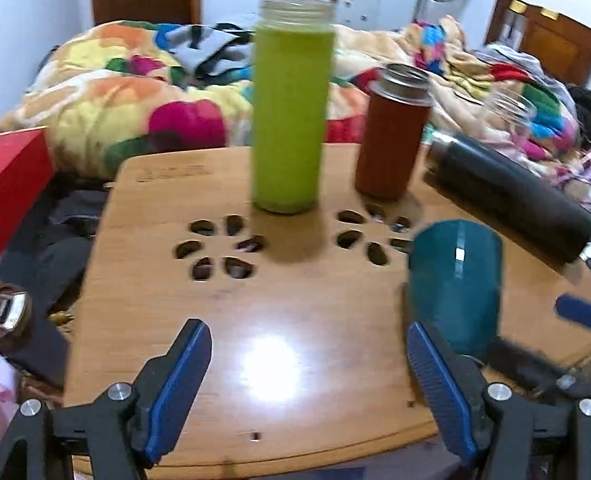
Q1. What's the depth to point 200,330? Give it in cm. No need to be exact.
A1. It's about 10 cm away.

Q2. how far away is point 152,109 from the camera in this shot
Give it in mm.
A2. About 494 mm.

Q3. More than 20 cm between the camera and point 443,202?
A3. yes

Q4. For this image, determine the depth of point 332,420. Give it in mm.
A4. Depth: 182 mm.

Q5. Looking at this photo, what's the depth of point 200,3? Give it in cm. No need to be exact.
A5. The depth is 166 cm.

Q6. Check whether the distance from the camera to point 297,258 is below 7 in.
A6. no

